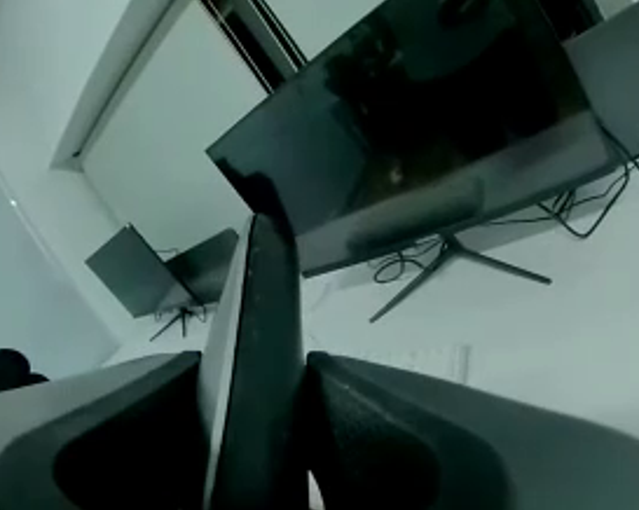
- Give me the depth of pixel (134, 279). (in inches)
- 51.1 inches.
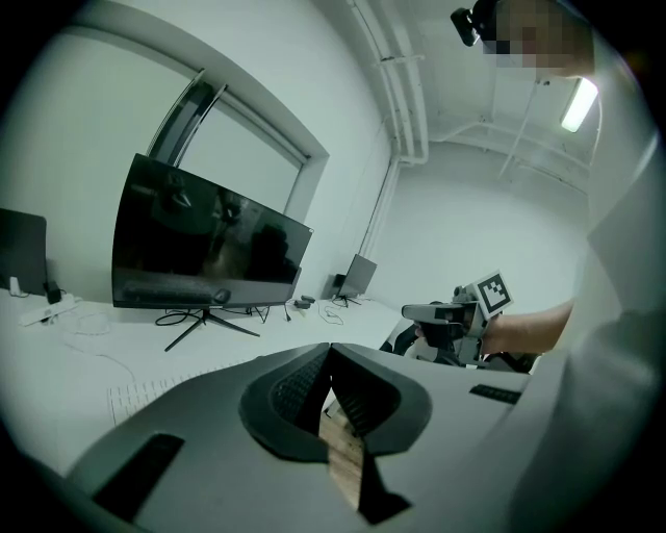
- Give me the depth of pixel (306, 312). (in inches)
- 37.0 inches.
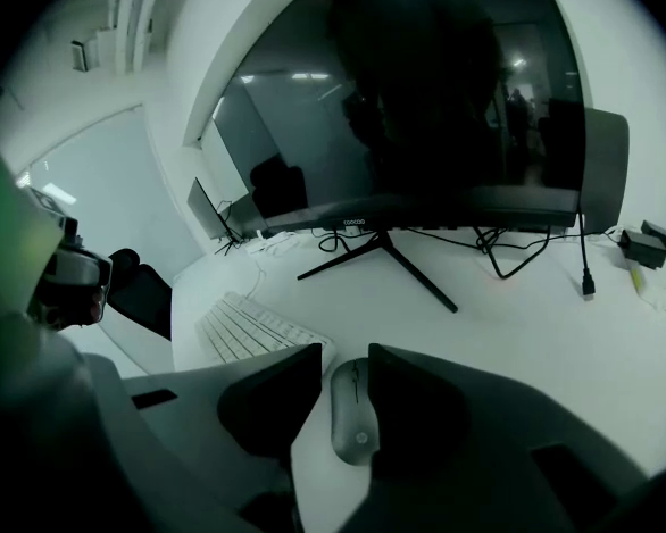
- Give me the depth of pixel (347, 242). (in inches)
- 18.0 inches.
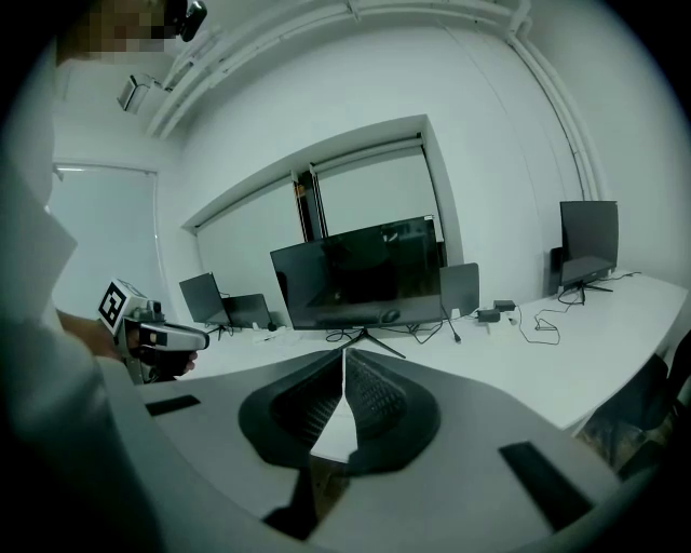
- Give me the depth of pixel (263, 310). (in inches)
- 38.0 inches.
